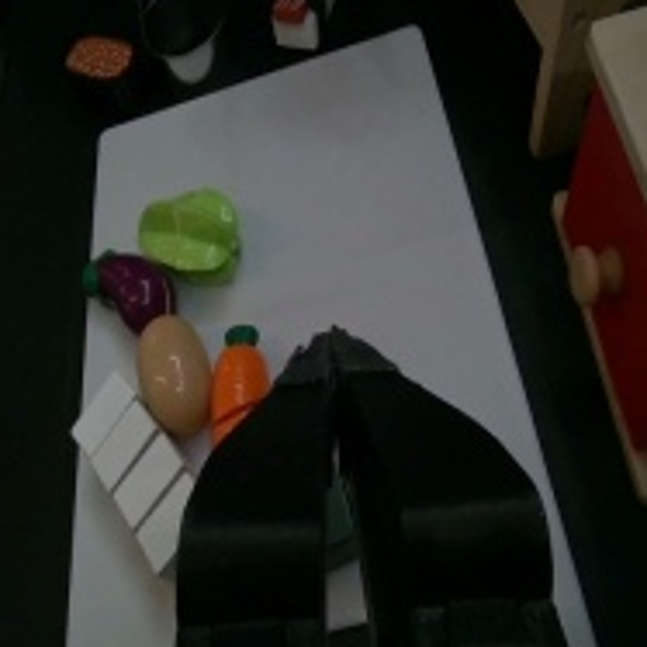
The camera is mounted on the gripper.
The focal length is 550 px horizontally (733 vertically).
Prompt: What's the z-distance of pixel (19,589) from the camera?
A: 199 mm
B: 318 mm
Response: B

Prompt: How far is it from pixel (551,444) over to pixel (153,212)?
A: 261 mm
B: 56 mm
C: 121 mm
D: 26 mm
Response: A

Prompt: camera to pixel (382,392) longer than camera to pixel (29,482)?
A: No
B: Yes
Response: A

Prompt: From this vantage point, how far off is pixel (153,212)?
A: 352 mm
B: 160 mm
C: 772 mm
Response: A

